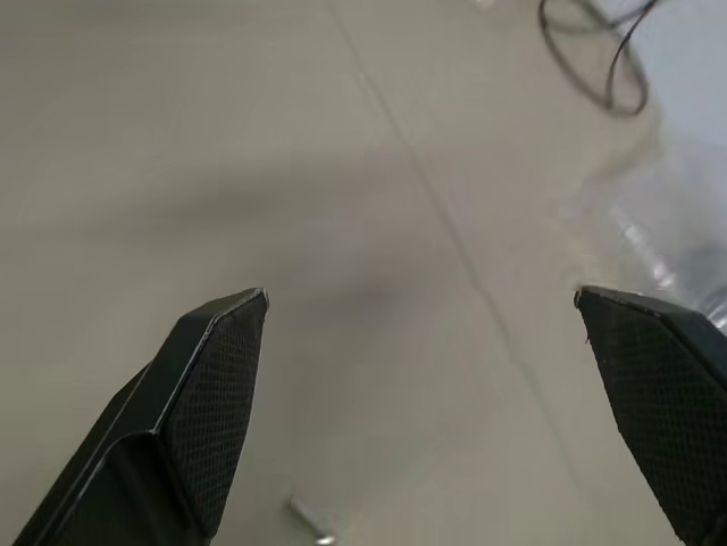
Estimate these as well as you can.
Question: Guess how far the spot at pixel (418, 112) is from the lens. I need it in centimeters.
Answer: About 32.7 cm.

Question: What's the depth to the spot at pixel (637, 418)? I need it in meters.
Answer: About 0.079 m.

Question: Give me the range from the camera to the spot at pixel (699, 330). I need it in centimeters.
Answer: About 6.8 cm.

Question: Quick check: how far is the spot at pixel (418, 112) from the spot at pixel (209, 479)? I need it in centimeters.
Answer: About 30.5 cm.

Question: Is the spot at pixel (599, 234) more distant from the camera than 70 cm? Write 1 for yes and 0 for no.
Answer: 0

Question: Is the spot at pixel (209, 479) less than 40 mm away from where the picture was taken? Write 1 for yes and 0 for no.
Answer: 0

